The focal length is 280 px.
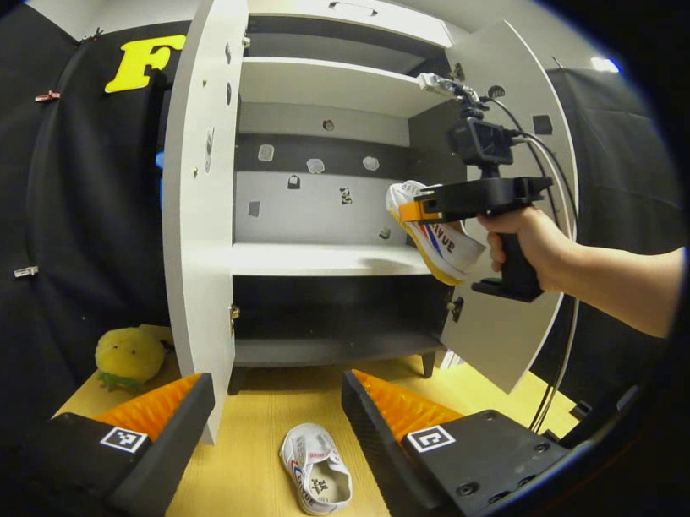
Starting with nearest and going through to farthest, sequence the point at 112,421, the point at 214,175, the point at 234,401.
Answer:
the point at 112,421 < the point at 214,175 < the point at 234,401

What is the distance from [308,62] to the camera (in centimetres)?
41.2

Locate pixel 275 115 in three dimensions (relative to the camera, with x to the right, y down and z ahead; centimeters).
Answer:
(-16.7, -44.3, 62.1)

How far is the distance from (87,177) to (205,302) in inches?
30.04

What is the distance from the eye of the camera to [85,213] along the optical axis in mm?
532

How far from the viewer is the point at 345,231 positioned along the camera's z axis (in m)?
0.747

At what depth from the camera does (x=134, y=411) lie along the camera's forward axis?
75 millimetres

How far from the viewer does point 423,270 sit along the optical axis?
0.514 metres

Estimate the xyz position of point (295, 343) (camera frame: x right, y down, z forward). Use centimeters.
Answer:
(-9.5, 20.0, 52.8)

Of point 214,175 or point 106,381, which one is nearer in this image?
point 214,175

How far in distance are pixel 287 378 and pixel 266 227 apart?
0.438m

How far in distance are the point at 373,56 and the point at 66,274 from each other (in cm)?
124.3

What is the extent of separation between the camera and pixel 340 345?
539 mm

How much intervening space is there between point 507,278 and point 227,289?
0.387m

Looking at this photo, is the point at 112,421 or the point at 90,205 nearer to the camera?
the point at 112,421

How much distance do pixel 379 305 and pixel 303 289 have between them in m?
0.226

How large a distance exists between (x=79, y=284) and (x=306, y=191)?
81.5 cm

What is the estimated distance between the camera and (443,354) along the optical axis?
65.5cm

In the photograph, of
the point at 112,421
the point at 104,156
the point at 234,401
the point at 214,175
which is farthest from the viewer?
the point at 104,156

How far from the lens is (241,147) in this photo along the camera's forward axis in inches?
24.27

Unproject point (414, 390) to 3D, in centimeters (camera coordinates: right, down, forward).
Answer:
(18.5, 35.0, 56.0)

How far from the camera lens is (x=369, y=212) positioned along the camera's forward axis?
0.752 metres
